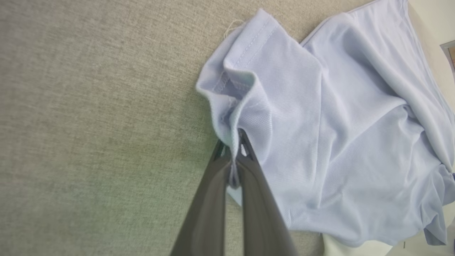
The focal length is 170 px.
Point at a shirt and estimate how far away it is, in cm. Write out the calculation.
Position in the image: (337, 124)
Edge pixels: (324, 20), (327, 233)
Size in the image = √((327 − 324)² + (233 − 20)²) = 213 px
True size ≈ 20.0 cm
Depth = focal length × true size ÷ size in the image = 170 × 20.0 ÷ 213 = 16.0 cm
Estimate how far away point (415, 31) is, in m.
0.249
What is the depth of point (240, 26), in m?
0.127
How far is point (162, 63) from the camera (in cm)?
10.7
